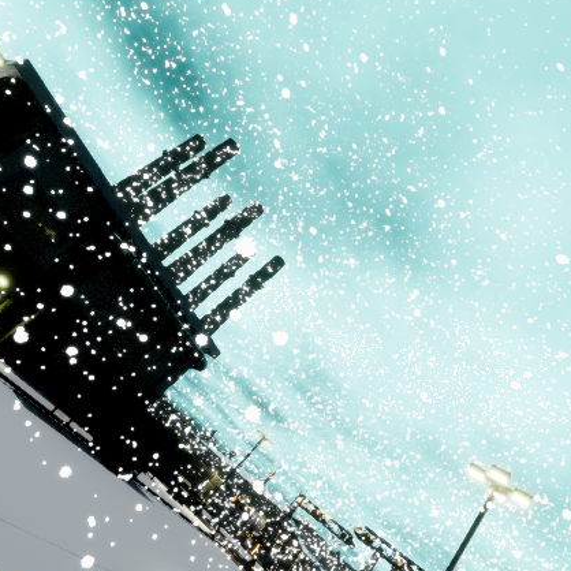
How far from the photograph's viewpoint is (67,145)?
2502cm

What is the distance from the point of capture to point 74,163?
26.4 metres

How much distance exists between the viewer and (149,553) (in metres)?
14.8

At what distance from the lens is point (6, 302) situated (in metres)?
25.6

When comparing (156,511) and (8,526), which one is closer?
(8,526)

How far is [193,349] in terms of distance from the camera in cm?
3322

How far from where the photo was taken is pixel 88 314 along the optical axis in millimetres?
28995

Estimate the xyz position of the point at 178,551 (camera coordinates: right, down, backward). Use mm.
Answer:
(-4940, 12470, -19562)

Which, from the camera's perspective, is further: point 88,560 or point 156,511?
point 156,511

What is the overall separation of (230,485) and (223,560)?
50.1 meters

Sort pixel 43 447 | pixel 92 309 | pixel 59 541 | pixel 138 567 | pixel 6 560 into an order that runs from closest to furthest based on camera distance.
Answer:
pixel 6 560, pixel 59 541, pixel 138 567, pixel 43 447, pixel 92 309

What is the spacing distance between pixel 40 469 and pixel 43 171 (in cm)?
1757

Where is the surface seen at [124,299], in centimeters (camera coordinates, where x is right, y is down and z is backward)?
(-1065, 124, -3046)

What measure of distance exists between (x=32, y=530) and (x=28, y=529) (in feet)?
0.37

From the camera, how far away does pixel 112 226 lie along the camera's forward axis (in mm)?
28616

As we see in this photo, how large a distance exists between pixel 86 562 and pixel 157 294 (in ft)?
90.6

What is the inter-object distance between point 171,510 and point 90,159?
24084 mm

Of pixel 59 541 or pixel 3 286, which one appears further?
pixel 3 286

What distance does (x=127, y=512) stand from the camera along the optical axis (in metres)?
18.1

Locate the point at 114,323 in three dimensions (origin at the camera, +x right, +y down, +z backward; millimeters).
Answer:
(-11436, 2806, -30477)

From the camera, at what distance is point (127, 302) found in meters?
30.6

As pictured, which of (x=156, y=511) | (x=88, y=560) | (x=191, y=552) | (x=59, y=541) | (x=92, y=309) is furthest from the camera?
(x=92, y=309)

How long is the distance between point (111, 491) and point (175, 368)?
49.6 feet
